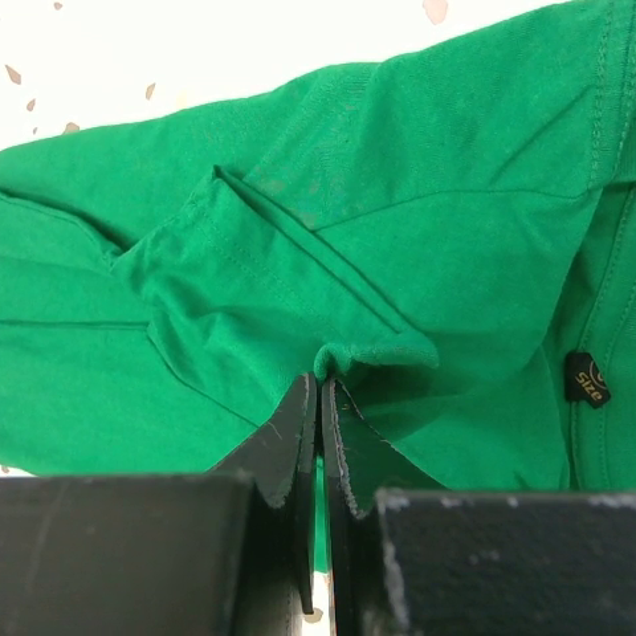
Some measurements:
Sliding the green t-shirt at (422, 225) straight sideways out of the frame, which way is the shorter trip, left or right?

right

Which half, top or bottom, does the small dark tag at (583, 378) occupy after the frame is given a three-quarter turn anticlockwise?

bottom

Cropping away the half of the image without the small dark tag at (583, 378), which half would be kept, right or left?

right

